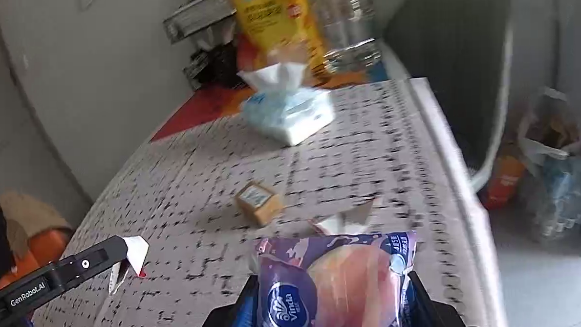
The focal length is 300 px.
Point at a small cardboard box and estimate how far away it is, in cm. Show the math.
Pixel: (259, 201)
Opposite edges: (244, 187), (275, 218)
Span in the image = √((275 - 244)² + (218 - 187)²) = 44 px
Physical span ≈ 5.0 cm
Depth = focal length · physical span / span in the image = 300 · 5.0 / 44 = 34.1 cm
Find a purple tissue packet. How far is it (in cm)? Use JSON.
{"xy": [331, 302], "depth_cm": 9.5}
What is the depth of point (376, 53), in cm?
62.3
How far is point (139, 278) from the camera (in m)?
0.309
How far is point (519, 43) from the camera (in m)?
0.849
